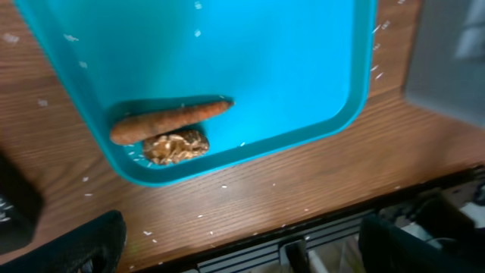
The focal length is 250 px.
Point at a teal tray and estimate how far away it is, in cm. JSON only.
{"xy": [147, 55], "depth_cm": 23.0}
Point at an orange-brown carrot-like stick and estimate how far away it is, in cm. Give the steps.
Pixel: (140, 127)
Endpoints: (110, 137), (222, 100)
Span in pixels = √((222 - 110)² + (137 - 100)²) = 118 px
Actual span ≈ 11.5 cm
Depth = focal length · actual span / span in pixels = 250 · 11.5 / 118 = 24.4 cm
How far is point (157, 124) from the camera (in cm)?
24.0
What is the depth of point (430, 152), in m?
0.405
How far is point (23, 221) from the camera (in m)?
0.236
